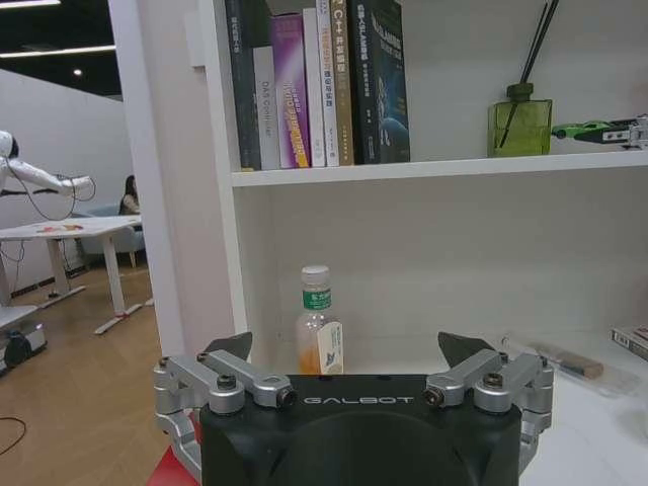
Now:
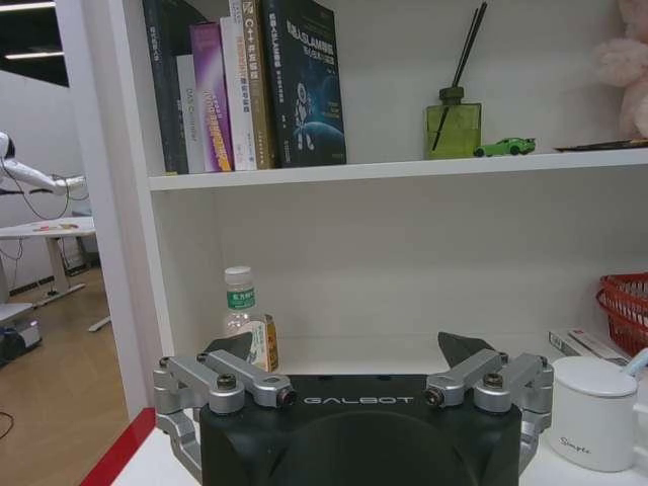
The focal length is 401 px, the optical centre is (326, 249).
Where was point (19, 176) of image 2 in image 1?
[25, 176]
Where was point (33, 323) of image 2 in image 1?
[39, 326]
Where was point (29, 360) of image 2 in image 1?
[36, 364]
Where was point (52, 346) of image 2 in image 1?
[58, 350]
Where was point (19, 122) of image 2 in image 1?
[20, 121]
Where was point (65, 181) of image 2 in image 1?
[71, 181]
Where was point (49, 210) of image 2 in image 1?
[53, 210]
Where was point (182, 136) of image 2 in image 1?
[257, 131]
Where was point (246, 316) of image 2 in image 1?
[322, 317]
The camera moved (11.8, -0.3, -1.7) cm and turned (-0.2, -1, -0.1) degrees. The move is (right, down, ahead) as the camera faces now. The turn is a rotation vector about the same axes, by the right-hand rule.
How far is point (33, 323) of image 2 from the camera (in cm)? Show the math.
Same point in image 1: (39, 326)
Lens distortion: small
Corrected for the turn = (39, 326) rotated by (0.2, 1, 0.1) degrees = (50, 323)
Parallax in x = 50 - 33 = 17 px
Pixels from centre = 50 - 326 = -276 px
Depth = (focal length · move right - pixels from centre · move ahead) / parallax = (401 · 11.8 - (-276) · (-1.7)) / 17 = (4731.8 - 469.2) / 17 = 4262.6 / 17 = 250.7 cm
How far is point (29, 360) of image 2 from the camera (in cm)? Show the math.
Same point in image 1: (36, 364)
Lens distortion: small
Corrected for the turn = (36, 364) rotated by (0.2, 1, 0.1) degrees = (47, 361)
Parallax in x = 47 - 29 = 18 px
Pixels from centre = 47 - 326 = -279 px
Depth = (focal length · move right - pixels from centre · move ahead) / parallax = (401 · 11.8 - (-279) · (-1.7)) / 18 = (4731.8 - 474.3) / 18 = 4257.5 / 18 = 236.5 cm
